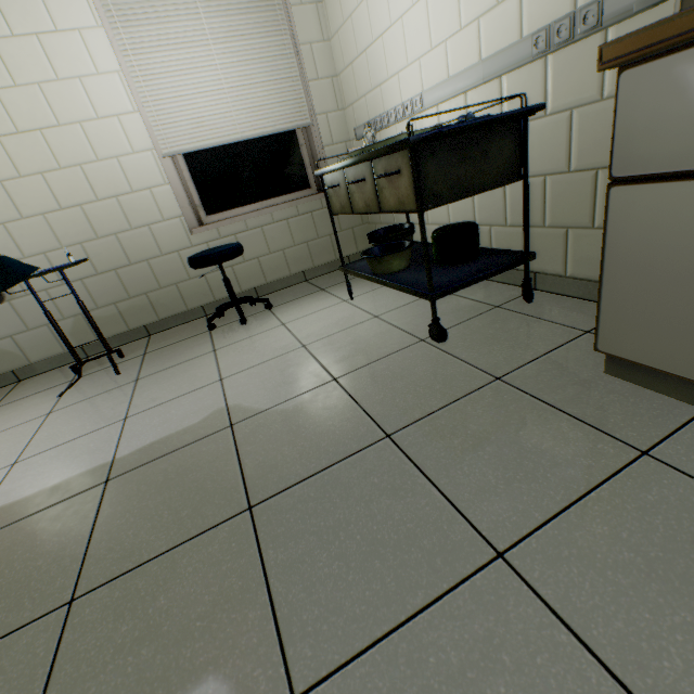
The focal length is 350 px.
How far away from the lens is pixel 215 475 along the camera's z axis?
124cm

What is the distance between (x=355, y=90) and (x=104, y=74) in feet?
6.02

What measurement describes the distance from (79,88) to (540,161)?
3.03 metres

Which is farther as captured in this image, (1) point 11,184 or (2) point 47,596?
(1) point 11,184

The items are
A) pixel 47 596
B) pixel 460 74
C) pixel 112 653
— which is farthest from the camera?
pixel 460 74

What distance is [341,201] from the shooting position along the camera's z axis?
212cm

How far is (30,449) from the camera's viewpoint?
5.72 ft

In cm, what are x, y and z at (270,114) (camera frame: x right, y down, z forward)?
(-64, -193, 288)

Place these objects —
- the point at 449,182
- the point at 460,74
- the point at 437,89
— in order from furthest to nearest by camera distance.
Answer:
the point at 437,89 → the point at 460,74 → the point at 449,182

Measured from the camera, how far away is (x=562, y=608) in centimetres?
67

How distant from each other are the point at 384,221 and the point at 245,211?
1.28 metres

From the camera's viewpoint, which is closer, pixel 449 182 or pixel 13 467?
pixel 449 182

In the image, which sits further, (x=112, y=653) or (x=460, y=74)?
(x=460, y=74)

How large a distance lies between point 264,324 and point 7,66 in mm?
2310

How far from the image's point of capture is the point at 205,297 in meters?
3.17

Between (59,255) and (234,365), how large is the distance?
1840 mm

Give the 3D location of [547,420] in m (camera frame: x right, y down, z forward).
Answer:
(0.64, 0.23, 1.10)

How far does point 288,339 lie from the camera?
2213 mm

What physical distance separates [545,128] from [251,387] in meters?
1.88

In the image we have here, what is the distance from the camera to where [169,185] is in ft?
9.18

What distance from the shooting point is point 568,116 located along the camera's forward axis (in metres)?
1.51

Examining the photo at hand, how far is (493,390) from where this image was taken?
1.29 metres

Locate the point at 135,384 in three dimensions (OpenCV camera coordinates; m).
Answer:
(-1.33, 0.23, 2.17)
